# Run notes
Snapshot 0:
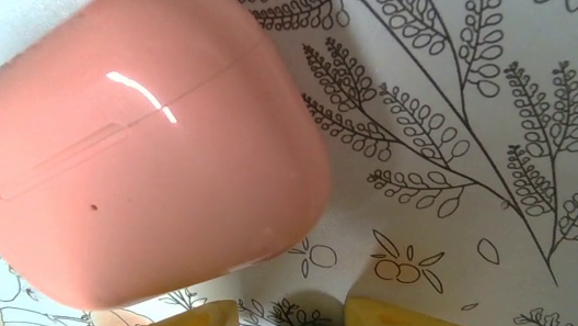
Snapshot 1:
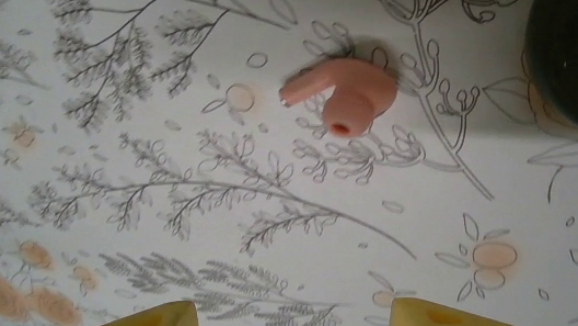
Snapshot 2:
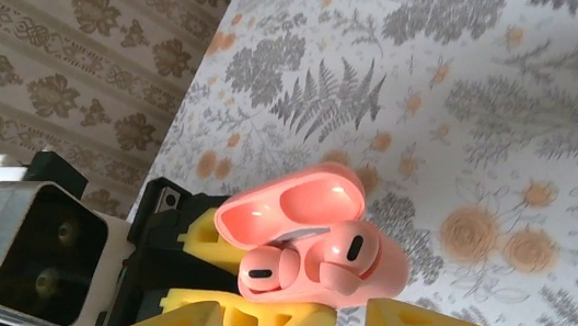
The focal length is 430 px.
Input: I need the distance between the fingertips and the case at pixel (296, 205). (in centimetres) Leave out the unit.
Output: 5.3
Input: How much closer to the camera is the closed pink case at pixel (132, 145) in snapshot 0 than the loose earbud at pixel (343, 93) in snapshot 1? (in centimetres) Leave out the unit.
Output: 5.2
